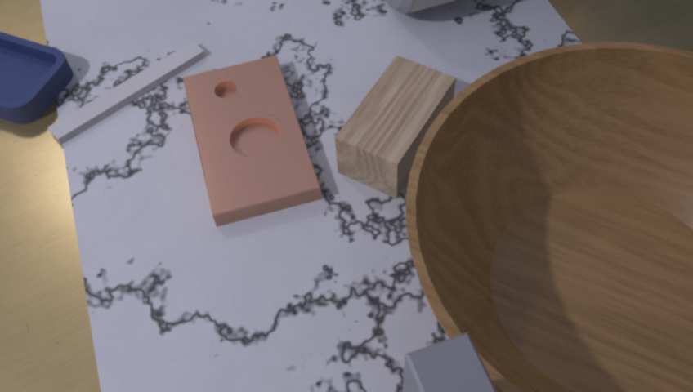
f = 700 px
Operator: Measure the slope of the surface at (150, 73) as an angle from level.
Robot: ~0 deg
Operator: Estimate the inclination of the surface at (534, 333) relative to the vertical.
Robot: ~90 deg
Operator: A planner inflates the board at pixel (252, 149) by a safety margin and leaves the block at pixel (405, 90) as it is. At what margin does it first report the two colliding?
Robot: ~1cm
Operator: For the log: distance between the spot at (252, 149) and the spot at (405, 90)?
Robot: ~8cm
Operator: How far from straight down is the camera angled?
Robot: ~34 deg
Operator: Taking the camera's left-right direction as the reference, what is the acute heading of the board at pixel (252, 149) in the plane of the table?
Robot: ~74 deg
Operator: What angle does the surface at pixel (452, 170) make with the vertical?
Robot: ~28 deg
